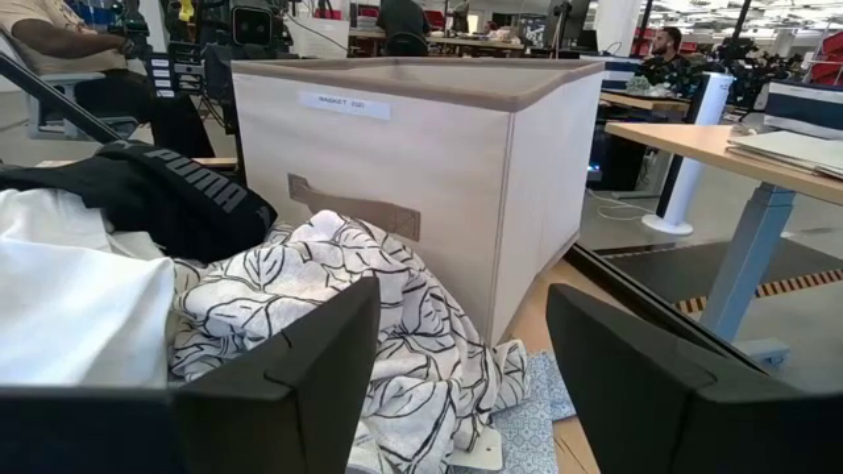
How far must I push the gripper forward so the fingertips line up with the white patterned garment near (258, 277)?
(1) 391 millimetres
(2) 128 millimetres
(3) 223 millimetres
(2) 128 millimetres
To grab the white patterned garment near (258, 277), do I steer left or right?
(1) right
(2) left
(2) left
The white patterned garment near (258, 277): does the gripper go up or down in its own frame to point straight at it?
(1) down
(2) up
(1) down
